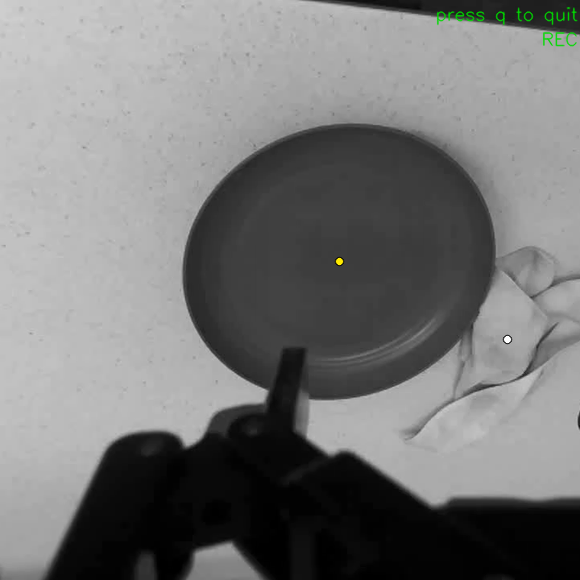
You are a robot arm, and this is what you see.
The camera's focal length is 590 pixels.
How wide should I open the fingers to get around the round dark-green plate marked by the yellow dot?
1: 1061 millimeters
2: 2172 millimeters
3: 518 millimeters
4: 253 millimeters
4
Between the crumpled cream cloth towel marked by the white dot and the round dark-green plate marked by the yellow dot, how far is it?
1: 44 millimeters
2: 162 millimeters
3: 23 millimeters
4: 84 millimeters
2
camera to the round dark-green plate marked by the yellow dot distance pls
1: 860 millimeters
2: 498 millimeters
2
